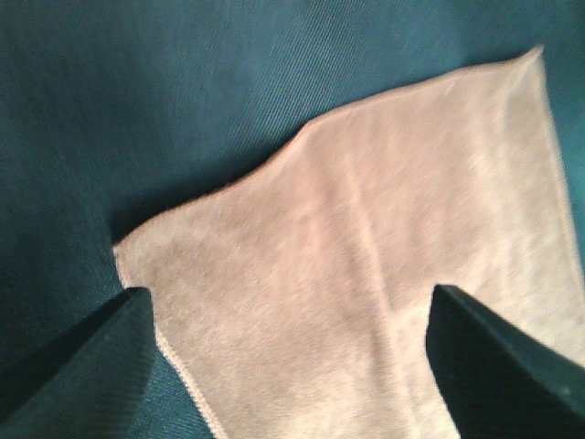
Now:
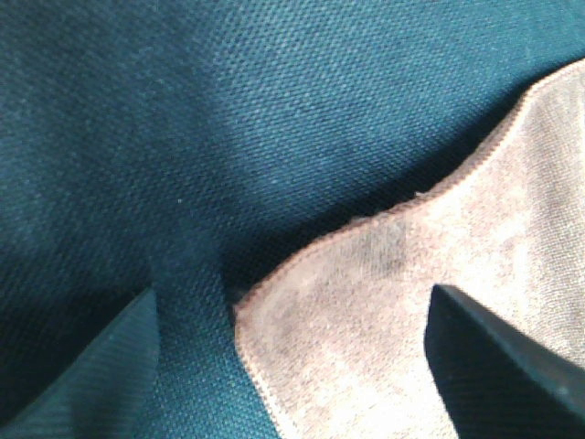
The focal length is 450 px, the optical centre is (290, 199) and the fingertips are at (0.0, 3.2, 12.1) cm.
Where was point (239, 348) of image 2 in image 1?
[122, 278]
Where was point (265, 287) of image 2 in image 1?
[135, 239]
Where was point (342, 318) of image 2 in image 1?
[192, 264]
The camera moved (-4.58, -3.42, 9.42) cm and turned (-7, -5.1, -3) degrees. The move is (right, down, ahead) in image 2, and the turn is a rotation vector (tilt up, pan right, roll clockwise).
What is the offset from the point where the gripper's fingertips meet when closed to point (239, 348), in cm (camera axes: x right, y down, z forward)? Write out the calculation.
Match in image 1: (122, 278)
Lens distortion: small
With the camera's turn undone = (122, 278) rotated by (7, 5.1, 3) degrees = (166, 213)
Shift in y = 213 - 348 = -135 px
Pixels from centre = 213 - 199 = 14 px
Depth = (focal length * move down - pixels from centre * move ahead) / shift = (450 * (-3.42) - 14 * 9.42) / (-135) = (-1539 - 131.88) / (-135) = -1670.88 / (-135) = 12.4 cm
Right of the camera = (x - centre x) * depth / focal length = (239 - 290) * 12.4 / 450 = -1.4 cm
Down from the camera = (y - centre y) * depth / focal length = (348 - 199) * 12.4 / 450 = 4.1 cm
From the fingertips = (right, down, depth) - fingertips = (-1.4, 4.1, 12.4) - (0.0, 3.2, 12.1) = (-1.4, 0.9, 0.3) cm
Between the fingers? maybe
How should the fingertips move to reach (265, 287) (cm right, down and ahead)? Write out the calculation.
Match in image 1: (135, 239)
Lens distortion: small
With the camera's turn undone = (135, 239) rotated by (7, 5.1, 3) degrees = (179, 177)
Shift in y = 177 - 287 = -110 px
Pixels from centre = 177 - 199 = -22 px
Depth = (focal length * move down - pixels from centre * move ahead) / shift = (450 * (-3.42) - (-22) * 9.42) / (-110) = (-1539 - (-207.24)) / (-110) = -1331.76 / (-110) = 12.1 cm
Right of the camera = (x - centre x) * depth / focal length = (265 - 290) * 12.1 / 450 = -0.7 cm
Down from the camera = (y - centre y) * depth / focal length = (287 - 199) * 12.1 / 450 = 2.4 cm
From the fingertips = (right, down, depth) - fingertips = (-0.7, 2.4, 12.1) - (0.0, 3.2, 12.1) = (-0.7, -0.8, 0.0) cm
Between the fingers? yes
